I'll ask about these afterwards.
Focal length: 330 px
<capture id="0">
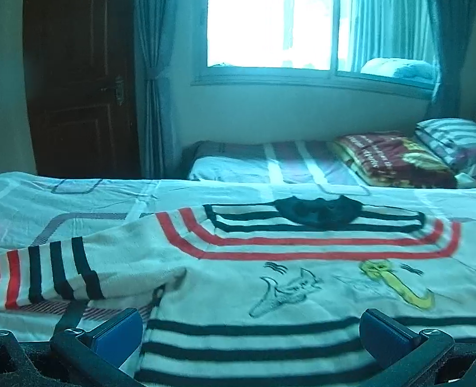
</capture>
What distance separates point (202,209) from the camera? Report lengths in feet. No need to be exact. 2 ft
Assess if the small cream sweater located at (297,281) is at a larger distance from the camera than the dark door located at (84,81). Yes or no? No
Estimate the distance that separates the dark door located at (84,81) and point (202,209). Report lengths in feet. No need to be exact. 6 ft
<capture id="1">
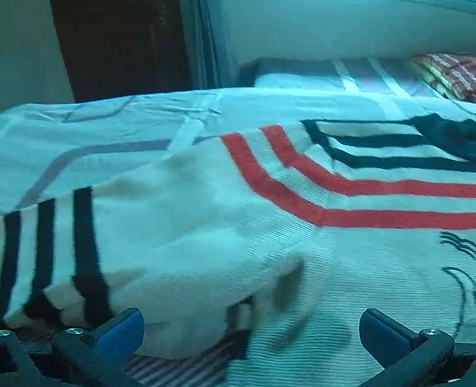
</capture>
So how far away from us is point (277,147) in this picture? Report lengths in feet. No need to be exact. 1 ft
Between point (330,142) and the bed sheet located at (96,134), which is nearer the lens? Point (330,142)
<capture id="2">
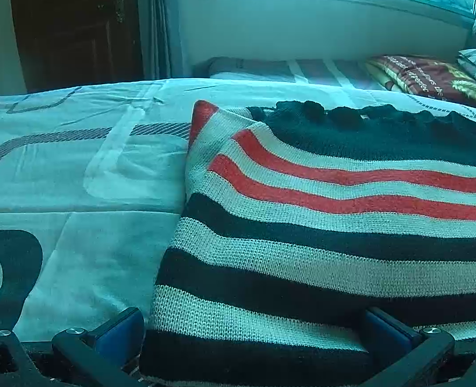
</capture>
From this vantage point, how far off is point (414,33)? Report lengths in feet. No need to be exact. 5 ft
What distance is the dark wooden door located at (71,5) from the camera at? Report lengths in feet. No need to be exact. 5 ft
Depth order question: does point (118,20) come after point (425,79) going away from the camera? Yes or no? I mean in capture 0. No
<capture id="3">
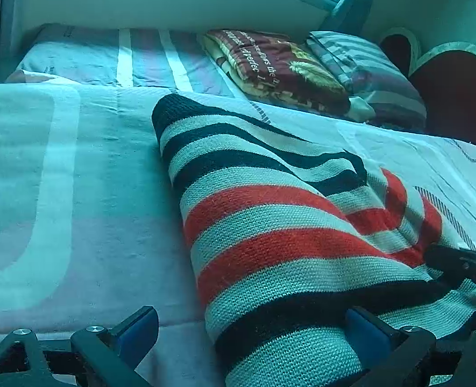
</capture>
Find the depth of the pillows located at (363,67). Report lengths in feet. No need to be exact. 5 ft
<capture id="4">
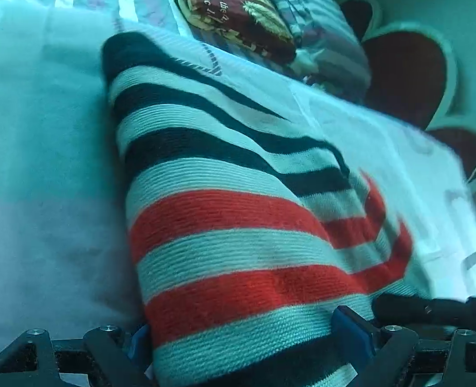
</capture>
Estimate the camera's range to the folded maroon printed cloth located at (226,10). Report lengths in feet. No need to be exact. 3 ft
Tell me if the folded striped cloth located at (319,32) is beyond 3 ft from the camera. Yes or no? Yes
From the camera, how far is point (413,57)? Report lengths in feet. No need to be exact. 5 ft
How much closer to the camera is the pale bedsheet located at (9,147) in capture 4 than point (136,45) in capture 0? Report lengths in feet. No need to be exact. 6 ft
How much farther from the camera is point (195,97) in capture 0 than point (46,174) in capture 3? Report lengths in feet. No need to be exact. 6 ft
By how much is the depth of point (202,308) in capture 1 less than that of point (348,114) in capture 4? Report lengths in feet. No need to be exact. 1 ft
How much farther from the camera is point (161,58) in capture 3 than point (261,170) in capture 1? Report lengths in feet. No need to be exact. 3 ft
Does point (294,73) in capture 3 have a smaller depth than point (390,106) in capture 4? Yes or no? Yes
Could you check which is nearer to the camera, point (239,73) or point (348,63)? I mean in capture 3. Point (239,73)
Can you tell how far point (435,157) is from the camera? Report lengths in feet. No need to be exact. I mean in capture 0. 5 ft
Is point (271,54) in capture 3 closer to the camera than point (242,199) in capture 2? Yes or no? No
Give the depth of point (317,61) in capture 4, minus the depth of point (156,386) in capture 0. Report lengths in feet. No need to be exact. 4 ft
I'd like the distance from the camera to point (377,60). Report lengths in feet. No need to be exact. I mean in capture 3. 5 ft
